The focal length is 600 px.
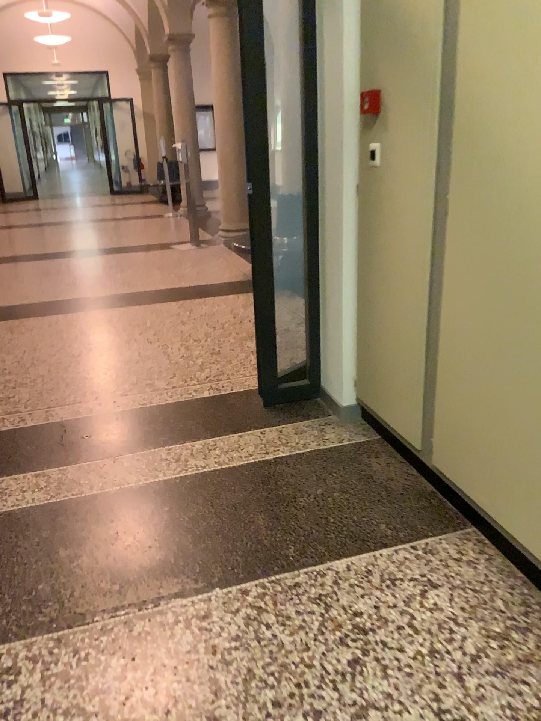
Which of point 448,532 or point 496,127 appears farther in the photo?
point 448,532

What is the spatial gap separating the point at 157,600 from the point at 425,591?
33.9 inches

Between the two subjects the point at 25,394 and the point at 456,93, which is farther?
the point at 25,394

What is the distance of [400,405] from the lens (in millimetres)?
2609

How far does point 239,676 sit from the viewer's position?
65.4 inches

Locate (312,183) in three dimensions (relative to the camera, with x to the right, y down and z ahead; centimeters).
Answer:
(21, -83, 293)

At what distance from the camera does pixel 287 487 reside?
8.22 ft

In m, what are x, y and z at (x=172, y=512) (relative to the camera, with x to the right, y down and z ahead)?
(-0.38, 0.63, 2.37)

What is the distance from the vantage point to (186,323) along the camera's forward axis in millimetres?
4645

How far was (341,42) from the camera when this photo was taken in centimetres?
257

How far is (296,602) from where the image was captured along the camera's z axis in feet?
6.23

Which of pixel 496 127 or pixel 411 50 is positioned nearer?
pixel 496 127

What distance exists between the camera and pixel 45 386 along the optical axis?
11.9 ft

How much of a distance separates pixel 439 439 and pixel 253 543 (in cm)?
81

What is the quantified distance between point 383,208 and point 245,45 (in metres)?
1.03

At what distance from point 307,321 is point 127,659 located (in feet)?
6.28

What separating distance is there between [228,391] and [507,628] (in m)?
2.01

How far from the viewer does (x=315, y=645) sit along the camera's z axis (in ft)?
5.73

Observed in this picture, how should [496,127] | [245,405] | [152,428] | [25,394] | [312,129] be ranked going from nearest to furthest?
[496,127] → [312,129] → [152,428] → [245,405] → [25,394]

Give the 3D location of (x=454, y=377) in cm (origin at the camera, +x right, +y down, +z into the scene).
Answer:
(66, 9, 215)

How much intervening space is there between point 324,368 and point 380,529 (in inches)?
46.6

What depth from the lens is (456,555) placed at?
2070mm

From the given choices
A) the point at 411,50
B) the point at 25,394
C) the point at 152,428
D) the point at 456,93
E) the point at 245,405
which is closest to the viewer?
the point at 456,93
